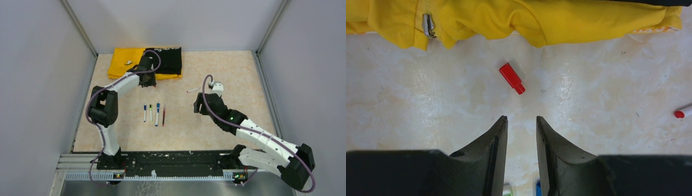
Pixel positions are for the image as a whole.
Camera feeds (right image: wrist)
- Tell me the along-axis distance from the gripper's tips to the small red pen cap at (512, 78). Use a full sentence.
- Measured along the approach axis, the fingertips are short of the small red pen cap at (512, 78) by 47 mm.
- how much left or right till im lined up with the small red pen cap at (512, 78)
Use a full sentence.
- Measured sideways from the fingers, the position of the small red pen cap at (512, 78) is 10 mm left.
